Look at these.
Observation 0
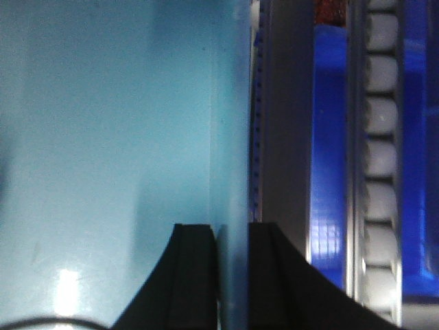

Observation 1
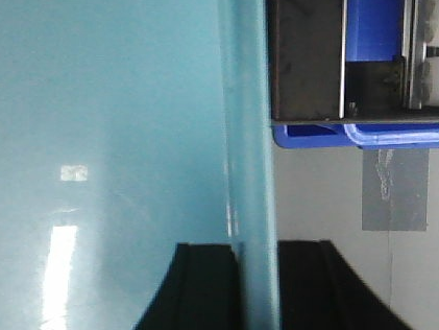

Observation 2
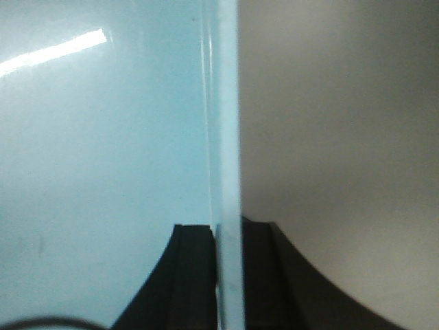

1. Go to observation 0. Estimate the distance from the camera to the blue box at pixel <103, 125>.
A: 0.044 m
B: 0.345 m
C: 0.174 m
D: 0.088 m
C: 0.174 m
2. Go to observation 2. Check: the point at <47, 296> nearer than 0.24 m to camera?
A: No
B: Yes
B: Yes
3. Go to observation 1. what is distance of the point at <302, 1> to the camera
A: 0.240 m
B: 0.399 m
A: 0.240 m
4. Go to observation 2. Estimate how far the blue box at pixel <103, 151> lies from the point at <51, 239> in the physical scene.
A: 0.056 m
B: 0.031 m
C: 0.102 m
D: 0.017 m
A: 0.056 m
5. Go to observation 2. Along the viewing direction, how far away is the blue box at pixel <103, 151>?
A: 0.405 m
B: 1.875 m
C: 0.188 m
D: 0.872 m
C: 0.188 m
